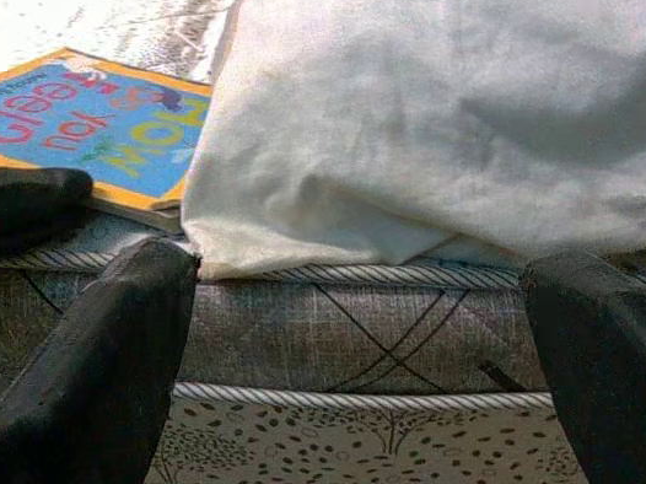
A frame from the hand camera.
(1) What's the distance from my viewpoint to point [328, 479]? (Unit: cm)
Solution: 31.0 cm
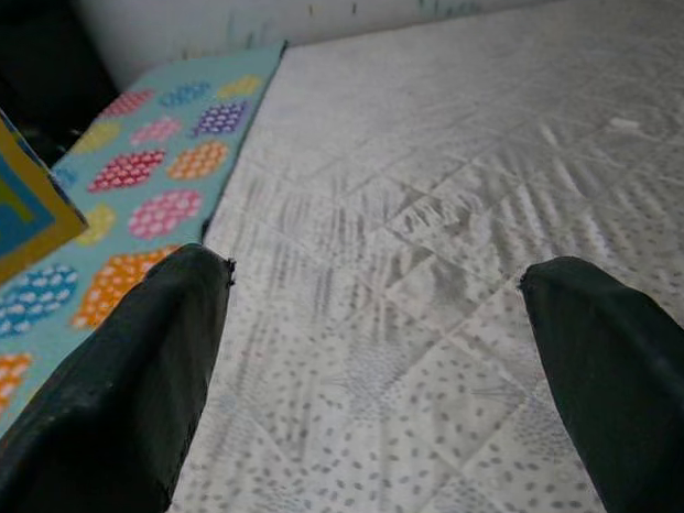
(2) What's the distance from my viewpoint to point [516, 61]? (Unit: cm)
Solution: 93.3 cm
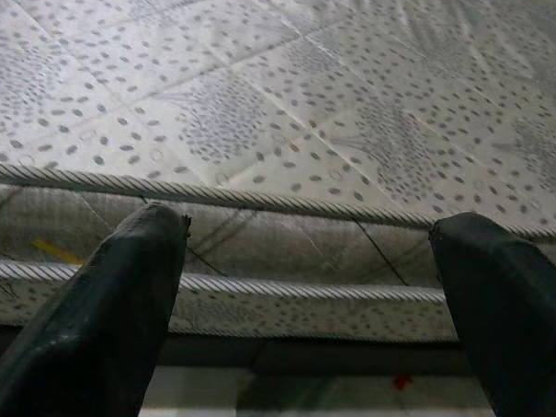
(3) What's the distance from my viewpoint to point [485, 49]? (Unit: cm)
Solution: 45.6 cm
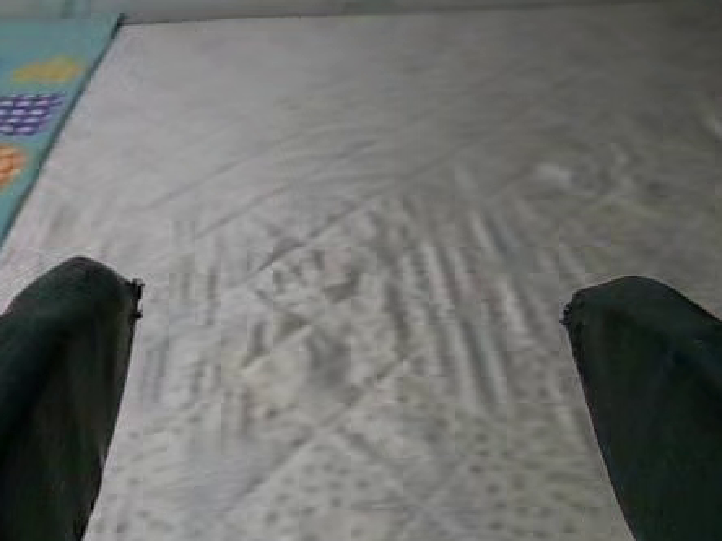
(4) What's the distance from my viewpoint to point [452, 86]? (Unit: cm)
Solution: 105.6 cm
